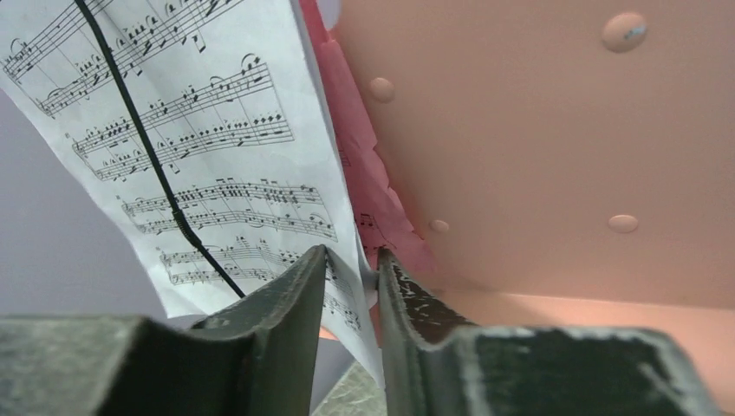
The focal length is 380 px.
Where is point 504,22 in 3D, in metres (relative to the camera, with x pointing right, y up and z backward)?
(0.035, 0.047, -0.093)

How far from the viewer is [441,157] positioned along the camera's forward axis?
0.130 metres

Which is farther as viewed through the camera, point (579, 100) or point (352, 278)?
point (352, 278)

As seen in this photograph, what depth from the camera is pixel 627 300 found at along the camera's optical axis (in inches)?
5.63

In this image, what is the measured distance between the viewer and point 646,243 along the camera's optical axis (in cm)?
12.2

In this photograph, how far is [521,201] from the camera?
0.424ft

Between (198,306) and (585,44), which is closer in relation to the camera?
(585,44)

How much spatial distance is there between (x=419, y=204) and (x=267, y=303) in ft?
0.267

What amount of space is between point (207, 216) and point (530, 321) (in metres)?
0.154

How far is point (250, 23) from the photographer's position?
0.107m

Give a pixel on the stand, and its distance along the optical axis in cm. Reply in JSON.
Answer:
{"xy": [537, 130], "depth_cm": 11.0}

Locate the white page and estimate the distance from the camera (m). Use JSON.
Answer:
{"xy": [217, 130], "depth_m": 0.140}

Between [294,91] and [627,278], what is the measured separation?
13.4cm

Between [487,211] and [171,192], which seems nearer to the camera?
[487,211]

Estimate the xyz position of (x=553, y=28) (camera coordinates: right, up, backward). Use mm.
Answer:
(45, 44, -89)

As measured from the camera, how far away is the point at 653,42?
0.083 meters

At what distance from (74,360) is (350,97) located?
115 millimetres

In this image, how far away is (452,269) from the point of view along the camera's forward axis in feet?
0.554

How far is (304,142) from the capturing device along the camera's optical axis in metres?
0.125
